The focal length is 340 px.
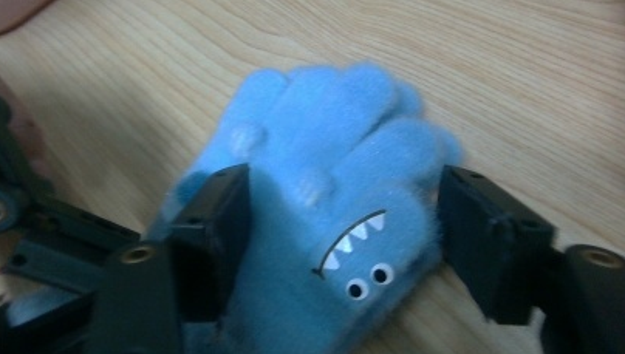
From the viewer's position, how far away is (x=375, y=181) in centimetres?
9.5

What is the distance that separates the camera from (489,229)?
6.9 cm

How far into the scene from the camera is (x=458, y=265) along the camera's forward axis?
0.081m

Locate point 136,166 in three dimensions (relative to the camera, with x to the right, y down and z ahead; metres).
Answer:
(-0.073, -0.005, 0.139)

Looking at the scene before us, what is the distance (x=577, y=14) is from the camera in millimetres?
130

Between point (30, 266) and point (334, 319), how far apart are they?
0.069 metres

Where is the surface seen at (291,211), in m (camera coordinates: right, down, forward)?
(-0.006, 0.010, 0.096)

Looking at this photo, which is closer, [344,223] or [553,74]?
[344,223]

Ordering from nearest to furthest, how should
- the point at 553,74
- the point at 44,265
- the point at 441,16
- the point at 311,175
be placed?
the point at 44,265, the point at 311,175, the point at 553,74, the point at 441,16

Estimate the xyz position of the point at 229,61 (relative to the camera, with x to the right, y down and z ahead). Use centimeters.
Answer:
(-3.8, -5.3, 15.4)

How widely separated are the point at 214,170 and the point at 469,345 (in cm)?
8.7

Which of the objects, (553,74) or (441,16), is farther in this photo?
(441,16)

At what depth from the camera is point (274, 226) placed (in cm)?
8.6

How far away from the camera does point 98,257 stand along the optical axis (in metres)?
0.080

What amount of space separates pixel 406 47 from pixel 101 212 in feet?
0.462

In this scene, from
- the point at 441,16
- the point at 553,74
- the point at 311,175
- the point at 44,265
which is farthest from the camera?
the point at 441,16

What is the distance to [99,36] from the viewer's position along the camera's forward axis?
0.179 m

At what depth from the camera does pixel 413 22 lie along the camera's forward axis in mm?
144

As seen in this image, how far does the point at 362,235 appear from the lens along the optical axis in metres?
0.085

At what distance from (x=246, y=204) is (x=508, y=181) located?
0.273 ft

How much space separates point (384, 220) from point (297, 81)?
62mm

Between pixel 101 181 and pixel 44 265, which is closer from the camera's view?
pixel 44 265

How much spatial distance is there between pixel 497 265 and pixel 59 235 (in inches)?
4.01
